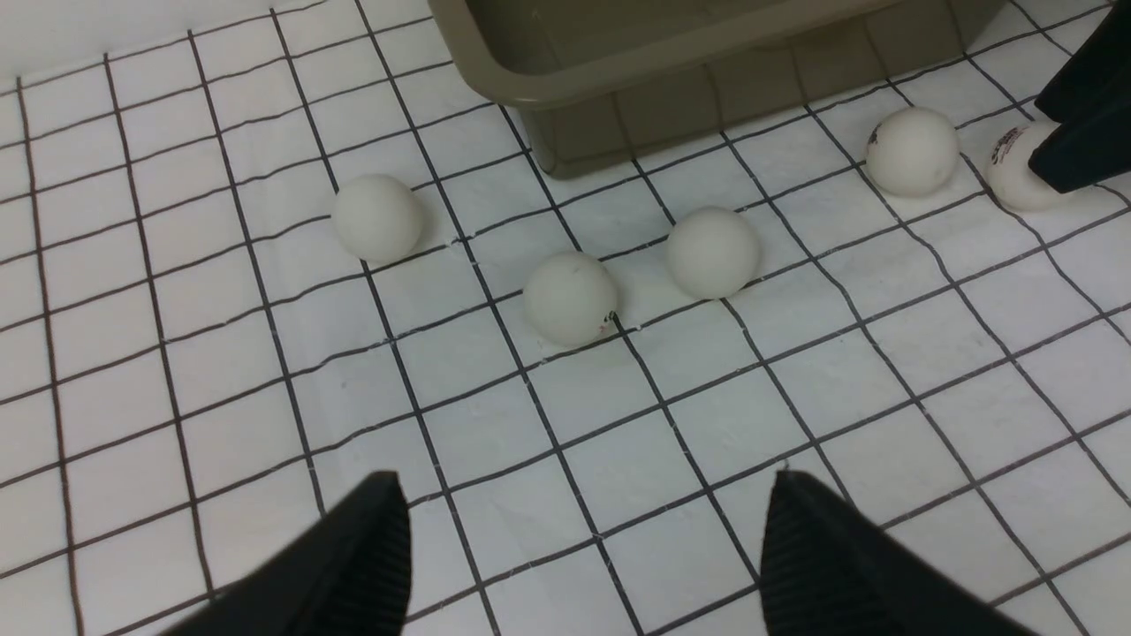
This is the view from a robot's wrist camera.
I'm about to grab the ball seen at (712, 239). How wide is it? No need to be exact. That'd be about 4 cm.
